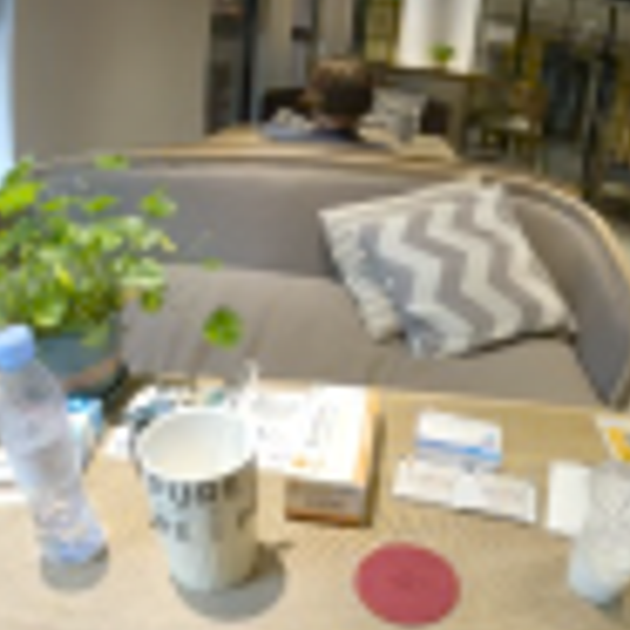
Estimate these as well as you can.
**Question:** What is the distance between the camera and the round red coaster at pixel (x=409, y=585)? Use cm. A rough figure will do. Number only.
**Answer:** 46

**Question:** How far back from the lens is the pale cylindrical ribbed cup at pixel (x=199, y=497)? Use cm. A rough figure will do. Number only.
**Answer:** 40

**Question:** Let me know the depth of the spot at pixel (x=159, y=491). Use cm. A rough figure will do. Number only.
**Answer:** 40

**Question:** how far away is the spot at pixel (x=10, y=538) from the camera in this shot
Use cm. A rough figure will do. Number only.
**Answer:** 49

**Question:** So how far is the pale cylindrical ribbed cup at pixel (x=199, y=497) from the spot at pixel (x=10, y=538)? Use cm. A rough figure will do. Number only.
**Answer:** 25

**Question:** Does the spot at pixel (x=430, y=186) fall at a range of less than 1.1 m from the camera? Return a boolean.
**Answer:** False

